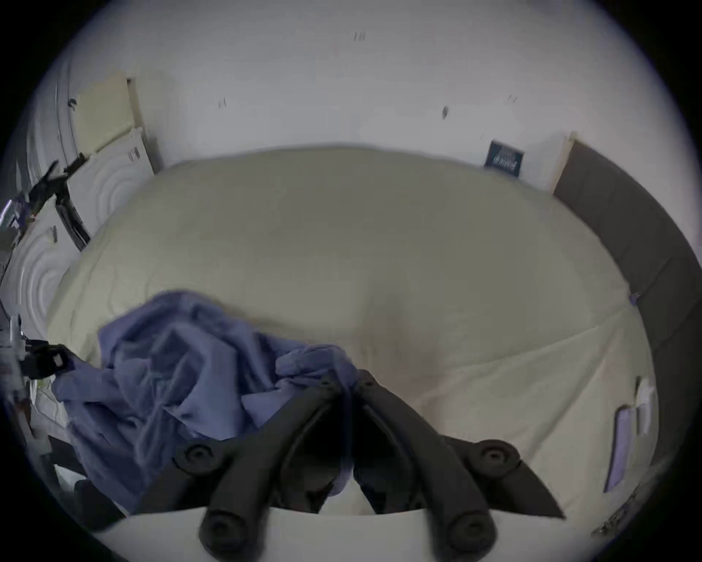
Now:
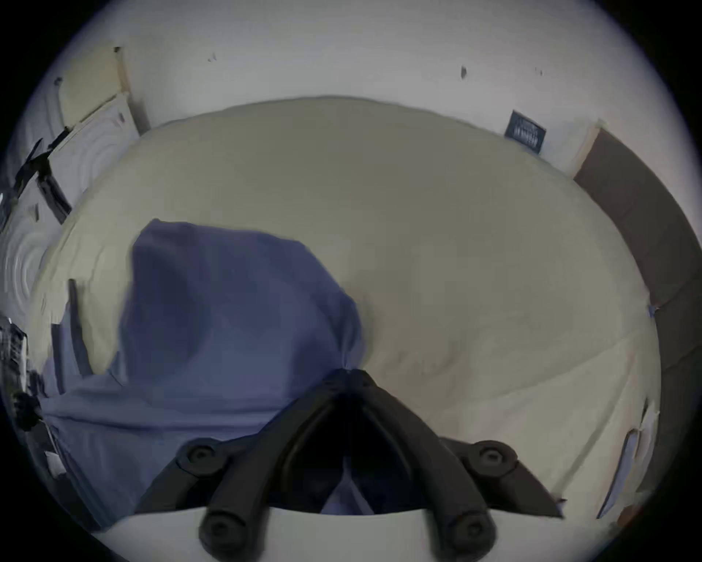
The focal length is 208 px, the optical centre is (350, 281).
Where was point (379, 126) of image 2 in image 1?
[370, 181]
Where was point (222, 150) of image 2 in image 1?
[245, 203]
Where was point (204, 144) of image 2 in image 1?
[226, 194]
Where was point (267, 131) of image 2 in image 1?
[280, 187]
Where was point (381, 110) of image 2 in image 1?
[371, 162]
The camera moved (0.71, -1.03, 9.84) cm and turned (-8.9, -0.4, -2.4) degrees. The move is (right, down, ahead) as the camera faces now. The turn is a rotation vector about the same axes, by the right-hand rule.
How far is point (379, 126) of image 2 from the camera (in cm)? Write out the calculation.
Match in image 1: (370, 181)
Lens distortion: too large to triangulate
Estimated depth ≈ 33.4 cm
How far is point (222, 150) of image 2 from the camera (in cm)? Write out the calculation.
Match in image 1: (245, 203)
Lens distortion: too large to triangulate
Estimated depth ≈ 28.1 cm
